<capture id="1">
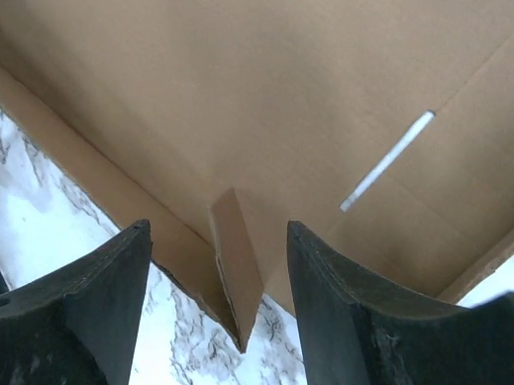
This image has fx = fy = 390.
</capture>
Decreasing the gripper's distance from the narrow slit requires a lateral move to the right.
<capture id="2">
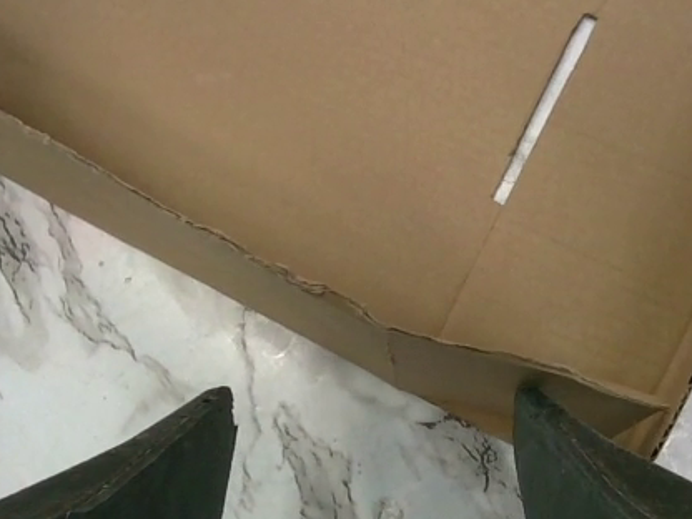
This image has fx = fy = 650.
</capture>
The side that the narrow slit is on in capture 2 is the right.
